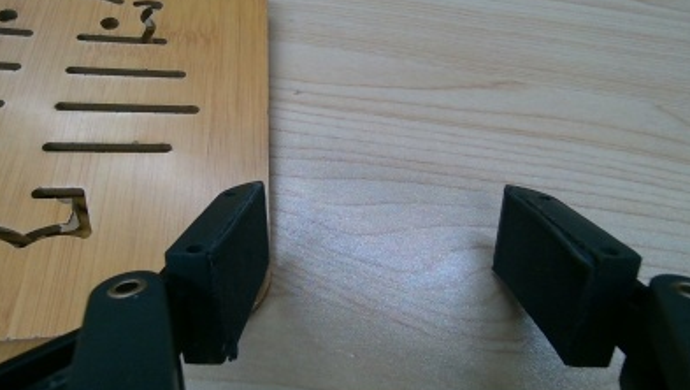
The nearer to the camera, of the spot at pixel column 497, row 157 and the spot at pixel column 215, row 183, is the spot at pixel column 215, row 183.
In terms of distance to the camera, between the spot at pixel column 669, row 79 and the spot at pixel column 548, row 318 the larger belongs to the spot at pixel column 669, row 79.
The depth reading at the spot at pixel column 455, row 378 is 9.1 centimeters.
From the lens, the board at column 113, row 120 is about 12.4 centimeters away.
